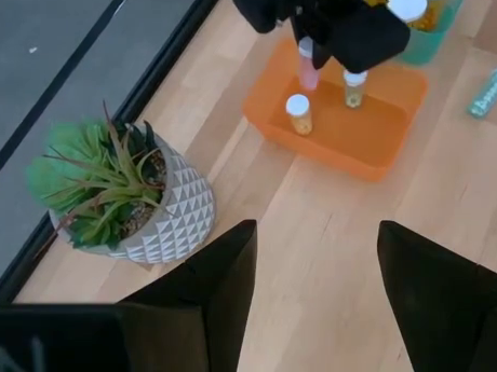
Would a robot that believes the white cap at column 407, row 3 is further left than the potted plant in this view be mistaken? yes
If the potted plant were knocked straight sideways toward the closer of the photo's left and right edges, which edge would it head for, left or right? left
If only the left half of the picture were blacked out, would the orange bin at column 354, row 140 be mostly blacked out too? no
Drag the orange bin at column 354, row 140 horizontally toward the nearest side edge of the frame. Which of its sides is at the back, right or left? left
